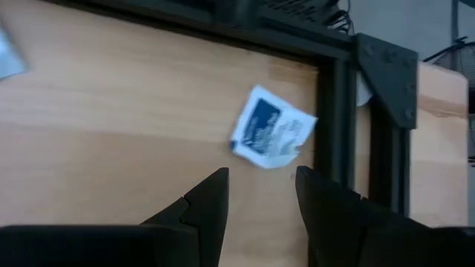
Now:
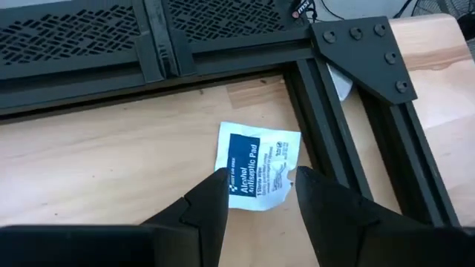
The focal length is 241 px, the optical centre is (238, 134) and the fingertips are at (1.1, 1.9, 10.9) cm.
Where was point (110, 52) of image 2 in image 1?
out of view
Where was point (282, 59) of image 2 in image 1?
[325, 52]
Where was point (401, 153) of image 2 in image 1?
[387, 166]
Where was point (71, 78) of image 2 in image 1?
out of view
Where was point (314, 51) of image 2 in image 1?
[352, 56]
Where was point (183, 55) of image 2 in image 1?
[251, 13]
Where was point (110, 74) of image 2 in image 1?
[186, 3]
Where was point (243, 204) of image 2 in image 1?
[252, 156]
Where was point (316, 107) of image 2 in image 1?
[337, 104]
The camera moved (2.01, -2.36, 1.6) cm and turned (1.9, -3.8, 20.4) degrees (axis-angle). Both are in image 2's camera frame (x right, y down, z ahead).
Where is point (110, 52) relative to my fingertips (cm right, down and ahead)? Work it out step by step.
In image 1: out of view, so can't triangulate
Depth ≈ 11.2 cm
Right of the camera = (x − centre x) × depth / focal length = (110 − 238) × 11.2 / 241 = -5.9 cm
Down from the camera = (y − centre y) × depth / focal length = (52 − 134) × 11.2 / 241 = -3.8 cm
Offset = (right, down, depth) − fingertips = (-5.9, -3.8, 11.2) − (1.1, 1.9, 10.9) = (-7.0, -5.7, 0.3) cm
Between the fingers? no
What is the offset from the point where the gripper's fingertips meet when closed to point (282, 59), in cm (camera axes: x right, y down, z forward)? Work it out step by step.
In image 1: (325, 52)
Lens distortion: small
Corrected for the turn = (325, 52) rotated by (-1.9, 3.8, -20.4) degrees = (309, 31)
Parallax in y = 31 − 59 = -28 px
Pixels from centre = 31 − 134 = -103 px
Depth = (focal length × move down − pixels from centre × move ahead) / parallax = (241 × (-2.36) − (-103) × 1.6) / (-28) = (-568.76 − (-164.8)) / (-28) = -403.96 / (-28) = 14.4 cm
Right of the camera = (x − centre x) × depth / focal length = (282 − 238) × 14.4 / 241 = 2.6 cm
Down from the camera = (y − centre y) × depth / focal length = (59 − 134) × 14.4 / 241 = -4.5 cm
Offset = (right, down, depth) − fingertips = (2.6, -4.5, 14.4) − (1.1, 1.9, 10.9) = (1.5, -6.4, 3.5) cm
Between the fingers? no
